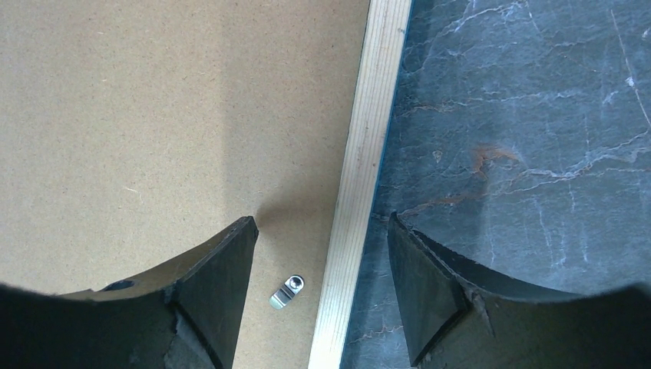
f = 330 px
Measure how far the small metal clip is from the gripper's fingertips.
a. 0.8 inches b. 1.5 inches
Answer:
b.
